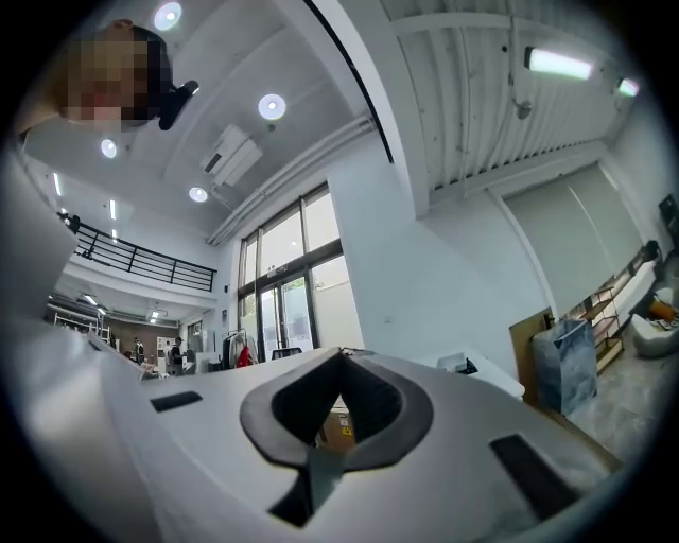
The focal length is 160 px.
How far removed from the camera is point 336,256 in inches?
118.75

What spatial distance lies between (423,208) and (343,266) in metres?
1.640

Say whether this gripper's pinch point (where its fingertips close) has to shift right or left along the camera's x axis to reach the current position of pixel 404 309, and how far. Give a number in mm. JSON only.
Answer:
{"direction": "right", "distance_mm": 809}

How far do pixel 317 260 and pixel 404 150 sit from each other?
2.420 m

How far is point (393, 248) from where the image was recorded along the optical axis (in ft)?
7.140

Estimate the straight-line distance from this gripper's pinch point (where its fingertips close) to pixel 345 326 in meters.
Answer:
2.622

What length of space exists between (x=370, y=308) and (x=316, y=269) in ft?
4.915

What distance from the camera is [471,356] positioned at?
1.337 metres

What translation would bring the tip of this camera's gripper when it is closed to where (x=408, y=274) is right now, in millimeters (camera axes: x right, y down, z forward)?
(894, 11, 1868)

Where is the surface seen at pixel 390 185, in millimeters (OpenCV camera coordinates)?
(859, -1430, 2472)

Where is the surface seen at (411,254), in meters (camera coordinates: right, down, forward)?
(0.944, -0.203, 2.028)

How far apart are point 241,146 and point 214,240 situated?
3813 mm

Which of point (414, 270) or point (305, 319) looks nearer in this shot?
point (414, 270)

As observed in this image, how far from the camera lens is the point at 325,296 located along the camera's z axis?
2.928 m

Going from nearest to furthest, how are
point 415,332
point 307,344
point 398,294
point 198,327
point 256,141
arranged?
point 415,332, point 398,294, point 307,344, point 256,141, point 198,327

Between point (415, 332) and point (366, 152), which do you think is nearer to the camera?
point (415, 332)

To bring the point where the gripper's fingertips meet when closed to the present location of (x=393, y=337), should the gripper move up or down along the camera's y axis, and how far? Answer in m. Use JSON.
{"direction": "down", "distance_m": 0.802}

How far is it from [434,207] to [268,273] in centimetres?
368.3

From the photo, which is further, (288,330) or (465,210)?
(288,330)

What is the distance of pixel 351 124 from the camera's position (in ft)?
9.143

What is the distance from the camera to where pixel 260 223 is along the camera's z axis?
4.768 metres

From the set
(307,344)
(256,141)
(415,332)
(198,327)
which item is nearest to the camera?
(415,332)

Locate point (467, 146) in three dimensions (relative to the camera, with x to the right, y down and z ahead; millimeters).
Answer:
(1462, -1410, 1280)

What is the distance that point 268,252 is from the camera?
14.012 ft

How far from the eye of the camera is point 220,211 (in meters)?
5.083

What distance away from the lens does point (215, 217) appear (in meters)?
5.363

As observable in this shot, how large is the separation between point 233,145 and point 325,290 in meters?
4.297
